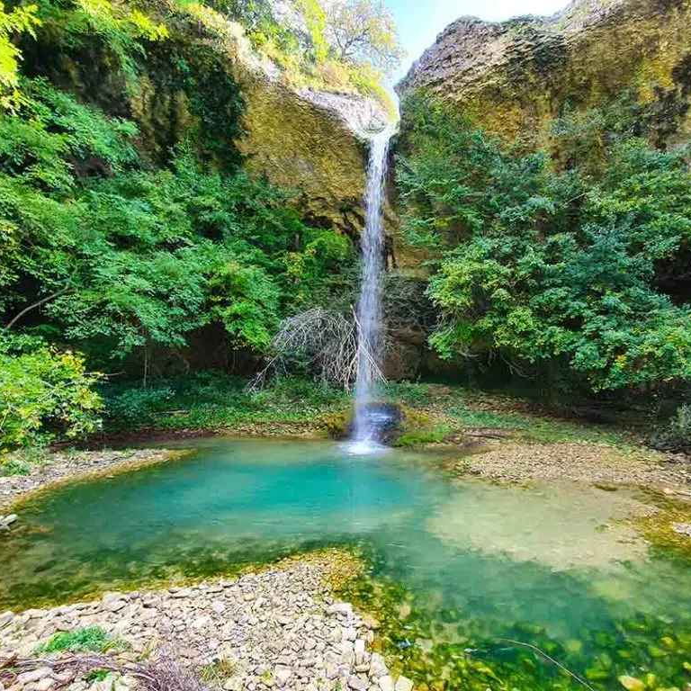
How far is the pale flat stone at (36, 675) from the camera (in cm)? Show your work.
Edges: (17, 680), (52, 670)
True size: about 20.6 cm
Size in pixels = sqrt((52 - 17)^2 + (680 - 670)^2) = 36 px
Focal length: about 390 px
Depth = focal length * true size / size in pixels = 390 * 20.6 / 36 = 223.2 cm
